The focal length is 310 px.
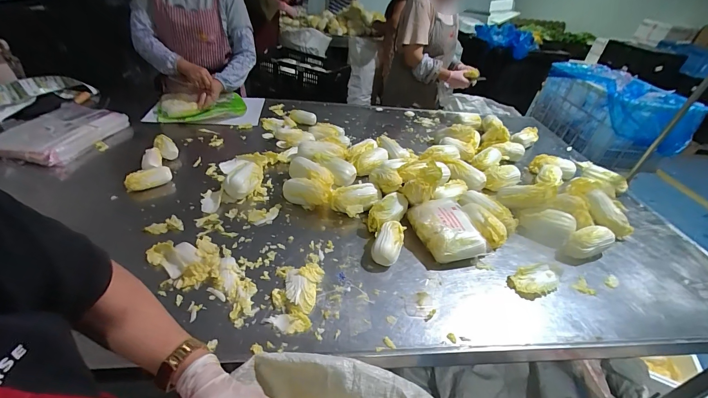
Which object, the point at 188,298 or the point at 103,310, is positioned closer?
the point at 103,310

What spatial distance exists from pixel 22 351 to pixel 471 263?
766 mm

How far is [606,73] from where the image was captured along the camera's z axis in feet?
5.28

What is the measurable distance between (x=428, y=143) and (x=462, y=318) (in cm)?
78.4

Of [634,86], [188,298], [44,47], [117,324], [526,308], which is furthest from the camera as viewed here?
[634,86]

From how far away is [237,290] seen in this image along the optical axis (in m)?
0.63

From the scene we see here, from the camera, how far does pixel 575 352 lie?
2.068 ft

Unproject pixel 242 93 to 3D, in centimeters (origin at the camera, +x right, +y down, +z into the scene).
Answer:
(-51.6, -48.9, 144.4)

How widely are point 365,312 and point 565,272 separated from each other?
1.700 feet

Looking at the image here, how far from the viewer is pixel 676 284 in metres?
0.79

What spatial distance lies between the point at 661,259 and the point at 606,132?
69.2 centimetres

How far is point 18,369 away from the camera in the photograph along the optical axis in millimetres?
214

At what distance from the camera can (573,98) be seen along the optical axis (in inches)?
61.12

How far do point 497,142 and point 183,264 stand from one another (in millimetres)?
1119

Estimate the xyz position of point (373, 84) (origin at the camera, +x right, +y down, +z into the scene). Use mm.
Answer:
(176, -1016, 2775)

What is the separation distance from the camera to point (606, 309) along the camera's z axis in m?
0.70

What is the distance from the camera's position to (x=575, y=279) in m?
0.76

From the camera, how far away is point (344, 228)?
830 mm

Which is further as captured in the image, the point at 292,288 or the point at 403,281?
the point at 403,281

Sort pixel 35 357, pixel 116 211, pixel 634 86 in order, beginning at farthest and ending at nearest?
pixel 634 86, pixel 116 211, pixel 35 357

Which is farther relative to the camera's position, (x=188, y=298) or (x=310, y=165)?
(x=310, y=165)

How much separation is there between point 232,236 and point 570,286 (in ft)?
2.69

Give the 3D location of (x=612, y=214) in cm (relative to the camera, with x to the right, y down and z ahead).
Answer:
(72.6, 4.3, 87.5)
